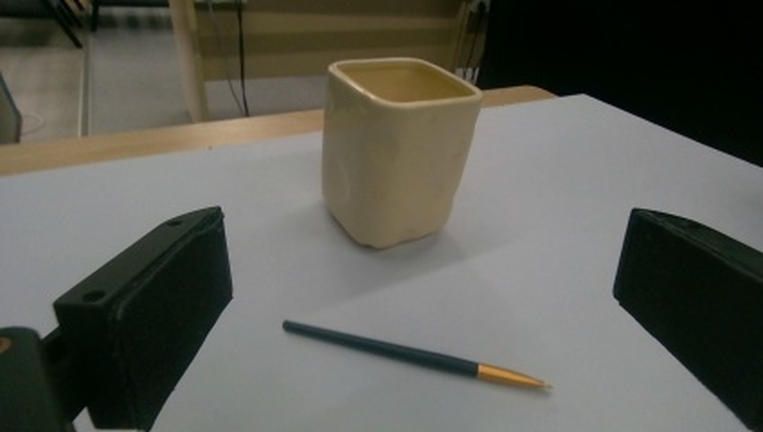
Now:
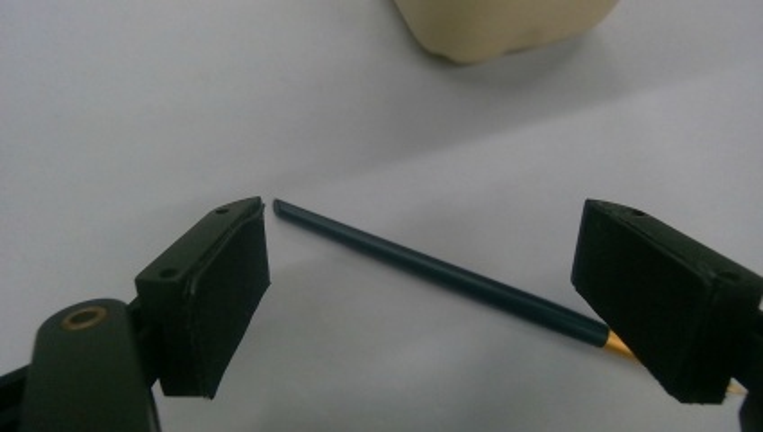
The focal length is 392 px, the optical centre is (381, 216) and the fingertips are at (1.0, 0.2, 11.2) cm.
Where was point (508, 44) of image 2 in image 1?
[400, 235]
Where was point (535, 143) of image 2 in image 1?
[425, 284]
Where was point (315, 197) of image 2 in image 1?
[308, 318]
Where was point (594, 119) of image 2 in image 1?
[454, 271]
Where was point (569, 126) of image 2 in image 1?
[441, 275]
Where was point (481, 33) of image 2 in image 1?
[386, 230]
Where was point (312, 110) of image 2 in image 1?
[298, 275]
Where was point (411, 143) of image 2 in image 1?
[357, 288]
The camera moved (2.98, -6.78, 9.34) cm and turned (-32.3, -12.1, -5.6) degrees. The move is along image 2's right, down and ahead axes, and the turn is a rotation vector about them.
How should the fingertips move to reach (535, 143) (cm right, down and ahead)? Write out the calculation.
In image 1: (425, 284)
Lens distortion: small
Corrected for the turn = (425, 284) rotated by (32.3, 12.1, 5.6) degrees = (524, 60)
Disparity in y = 60 − 143 = -83 px
Pixels from centre = 60 − 216 = -156 px
Depth = (focal length × move down − pixels from centre × move ahead) / disparity = (392 × (-6.78) − (-156) × 9.34) / (-83) = (-2657.76 − (-1457.04)) / (-83) = -1200.72 / (-83) = 14.5 cm
Right of the camera = (x − centre x) × depth / focal length = (535 − 381) × 14.5 / 392 = 5.7 cm
Down from the camera = (y − centre y) × depth / focal length = (143 − 216) × 14.5 / 392 = -2.7 cm
Offset = (right, down, depth) − fingertips = (5.7, -2.7, 14.5) − (1.0, 0.2, 11.2) = (4.7, -2.9, 3.3) cm
Between the fingers? no
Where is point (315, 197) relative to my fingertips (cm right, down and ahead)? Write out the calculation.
In image 1: (308, 318)
Lens distortion: small
Corrected for the turn = (308, 318) rotated by (32.3, 12.1, 5.6) degrees = (395, 87)
Disparity in y = 87 − 197 = -110 px
Pixels from centre = 87 − 216 = -129 px
Depth = (focal length × move down − pixels from centre × move ahead) / disparity = (392 × (-6.78) − (-129) × 9.34) / (-110) = (-2657.76 − (-1204.86)) / (-110) = -1452.9 / (-110) = 13.2 cm
Right of the camera = (x − centre x) × depth / focal length = (315 − 381) × 13.2 / 392 = -2.2 cm
Down from the camera = (y − centre y) × depth / focal length = (197 − 216) × 13.2 / 392 = -0.6 cm
Offset = (right, down, depth) − fingertips = (-2.2, -0.6, 13.2) − (1.0, 0.2, 11.2) = (-3.2, -0.8, 2.0) cm
Between the fingers? no
